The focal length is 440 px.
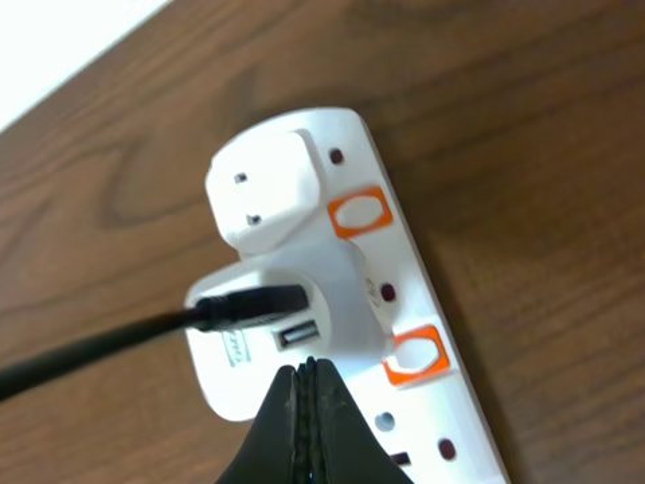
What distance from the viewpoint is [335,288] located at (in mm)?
132

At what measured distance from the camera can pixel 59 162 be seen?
10.07 inches

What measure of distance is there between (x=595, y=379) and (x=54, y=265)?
0.273m

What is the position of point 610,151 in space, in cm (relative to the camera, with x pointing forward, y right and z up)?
(16.0, 10.1, 3.2)

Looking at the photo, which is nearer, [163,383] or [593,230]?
[593,230]

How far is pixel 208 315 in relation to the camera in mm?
105

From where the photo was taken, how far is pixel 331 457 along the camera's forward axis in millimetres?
60

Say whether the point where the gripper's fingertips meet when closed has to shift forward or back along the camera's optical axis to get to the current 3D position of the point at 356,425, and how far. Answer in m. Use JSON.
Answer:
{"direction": "back", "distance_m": 0.028}

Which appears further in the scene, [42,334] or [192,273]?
[42,334]

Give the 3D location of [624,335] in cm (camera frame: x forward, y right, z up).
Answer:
(15.4, 10.2, -3.2)

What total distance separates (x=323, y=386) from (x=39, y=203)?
25.6 cm

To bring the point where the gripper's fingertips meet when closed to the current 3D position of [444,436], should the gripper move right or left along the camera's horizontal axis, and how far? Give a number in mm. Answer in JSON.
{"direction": "right", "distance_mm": 48}

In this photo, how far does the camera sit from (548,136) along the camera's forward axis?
0.167 meters

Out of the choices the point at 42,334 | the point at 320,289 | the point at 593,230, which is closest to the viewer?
the point at 320,289

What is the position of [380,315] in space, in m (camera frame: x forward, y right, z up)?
(0.141, 0.018, -0.023)

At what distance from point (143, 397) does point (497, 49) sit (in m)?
0.230

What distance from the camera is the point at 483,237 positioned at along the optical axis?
0.172 metres

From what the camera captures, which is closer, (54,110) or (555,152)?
(555,152)

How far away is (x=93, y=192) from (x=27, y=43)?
0.292 feet

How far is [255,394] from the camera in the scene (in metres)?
0.137

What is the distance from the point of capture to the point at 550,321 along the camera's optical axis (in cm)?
16.2

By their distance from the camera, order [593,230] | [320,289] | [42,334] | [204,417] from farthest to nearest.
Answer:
[42,334]
[204,417]
[593,230]
[320,289]

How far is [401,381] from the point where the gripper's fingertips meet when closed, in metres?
0.069

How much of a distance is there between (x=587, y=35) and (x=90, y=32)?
24.6 cm

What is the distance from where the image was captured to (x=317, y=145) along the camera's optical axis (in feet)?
0.560

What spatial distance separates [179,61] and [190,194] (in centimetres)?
7.5

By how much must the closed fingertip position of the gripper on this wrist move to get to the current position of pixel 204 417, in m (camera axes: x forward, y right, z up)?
(0.112, -0.049, -0.050)
